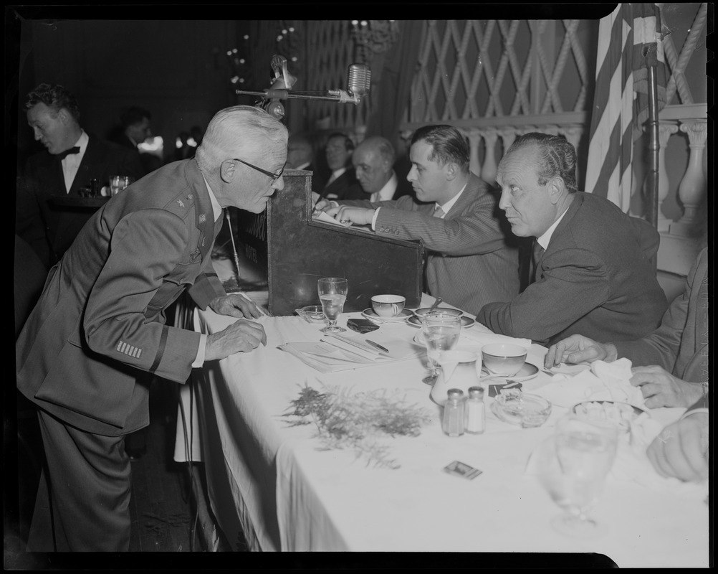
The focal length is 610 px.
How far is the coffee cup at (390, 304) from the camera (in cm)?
223.6
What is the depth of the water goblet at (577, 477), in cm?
97.4
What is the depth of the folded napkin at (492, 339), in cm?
177.7
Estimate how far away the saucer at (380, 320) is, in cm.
221.9
